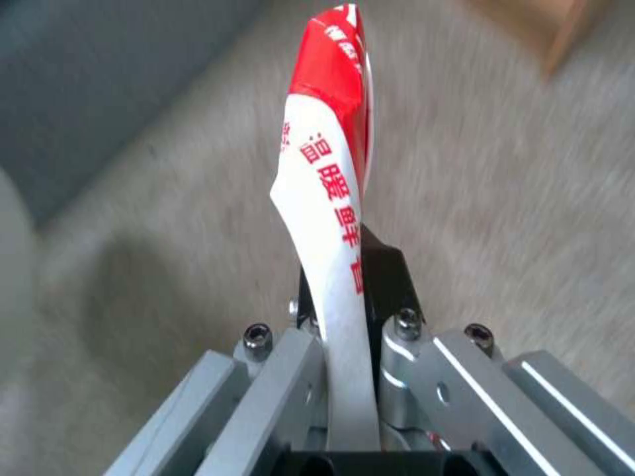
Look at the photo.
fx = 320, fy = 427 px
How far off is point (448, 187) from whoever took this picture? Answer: 35 cm.
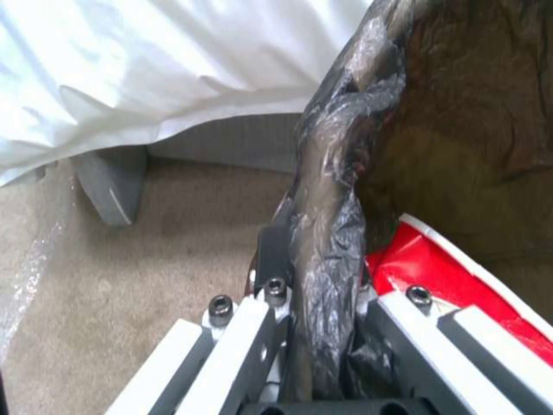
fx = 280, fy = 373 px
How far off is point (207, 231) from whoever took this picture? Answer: 47 cm.
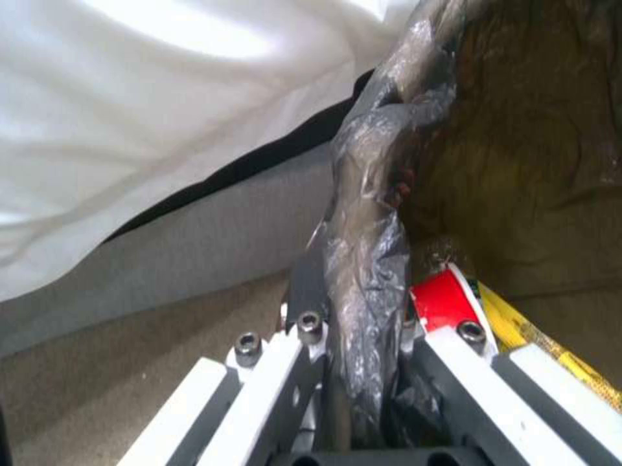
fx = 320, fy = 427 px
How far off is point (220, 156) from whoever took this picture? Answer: 27 cm.
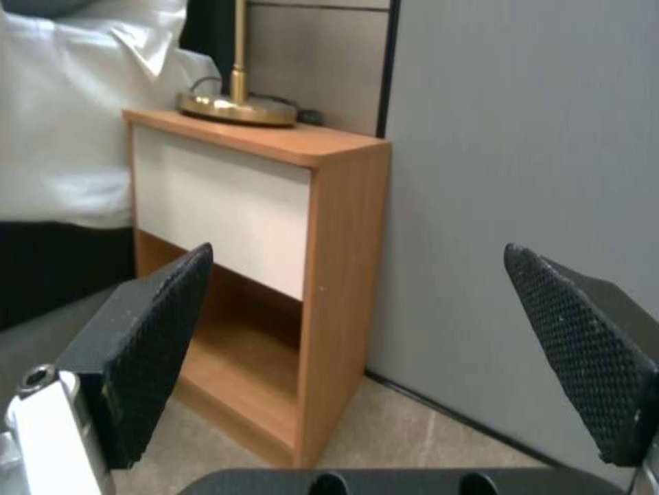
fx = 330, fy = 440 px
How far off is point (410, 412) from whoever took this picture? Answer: 64 cm.
